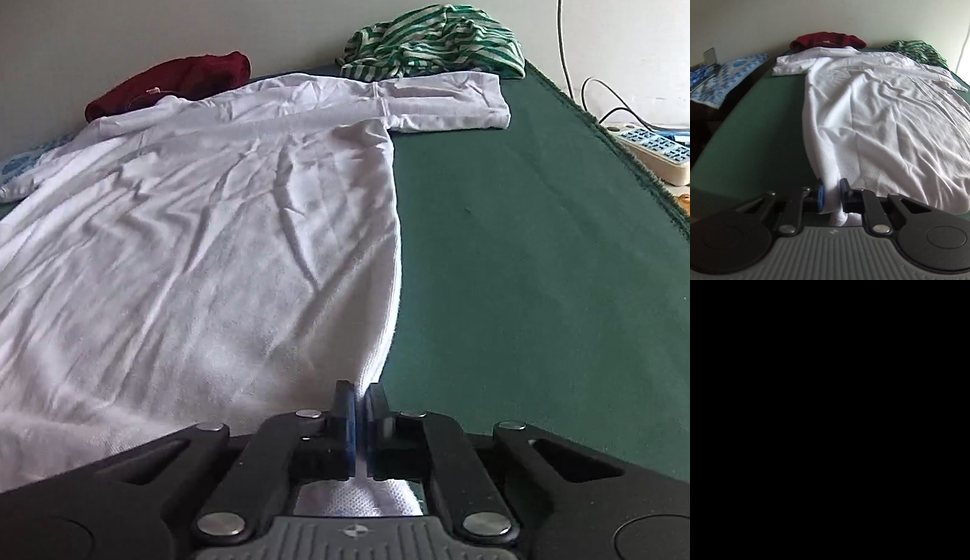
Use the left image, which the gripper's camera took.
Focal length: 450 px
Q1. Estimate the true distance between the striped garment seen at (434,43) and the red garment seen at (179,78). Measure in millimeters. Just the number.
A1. 411

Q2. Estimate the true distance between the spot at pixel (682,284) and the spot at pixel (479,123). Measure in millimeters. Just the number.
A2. 251

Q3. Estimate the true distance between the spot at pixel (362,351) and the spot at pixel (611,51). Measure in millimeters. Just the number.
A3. 824

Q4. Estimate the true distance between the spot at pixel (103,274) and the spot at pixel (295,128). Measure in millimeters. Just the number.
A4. 246

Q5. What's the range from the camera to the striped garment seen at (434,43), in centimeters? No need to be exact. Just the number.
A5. 60

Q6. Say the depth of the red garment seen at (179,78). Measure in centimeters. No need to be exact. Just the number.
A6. 66

